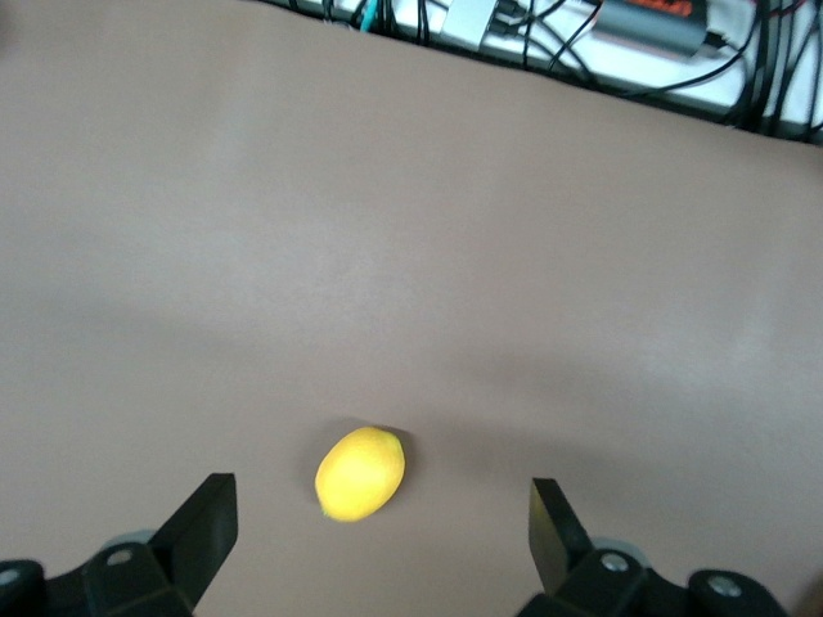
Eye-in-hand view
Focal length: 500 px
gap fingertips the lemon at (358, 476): 26.0 centimeters
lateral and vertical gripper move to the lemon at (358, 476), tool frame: 3.8 centimeters to the left; 9.3 centimeters down
